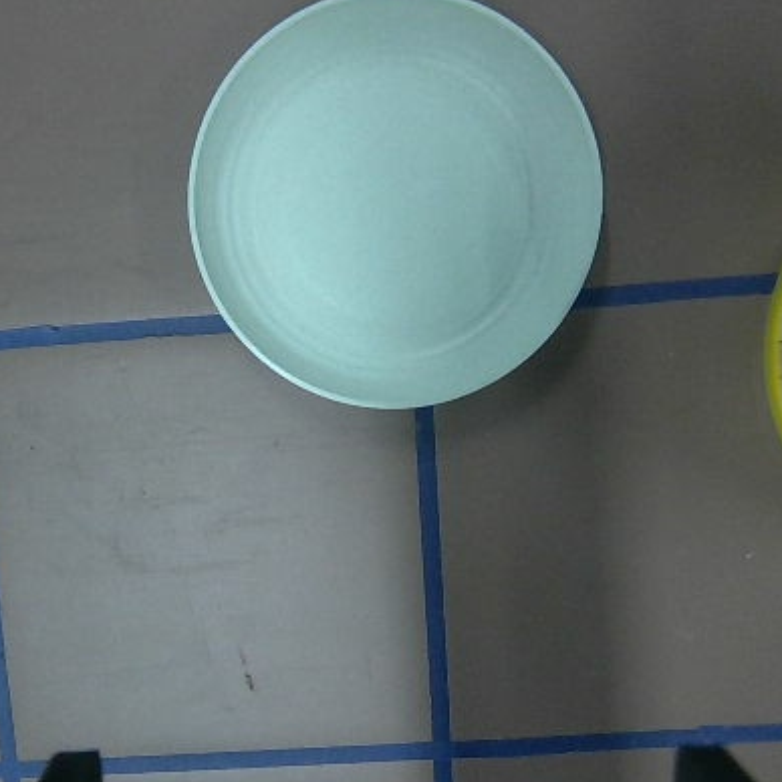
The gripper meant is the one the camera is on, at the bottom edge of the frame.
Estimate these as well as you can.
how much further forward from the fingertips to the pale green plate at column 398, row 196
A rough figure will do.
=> 33 cm
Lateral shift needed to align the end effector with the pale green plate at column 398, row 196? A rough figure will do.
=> Right 3 cm
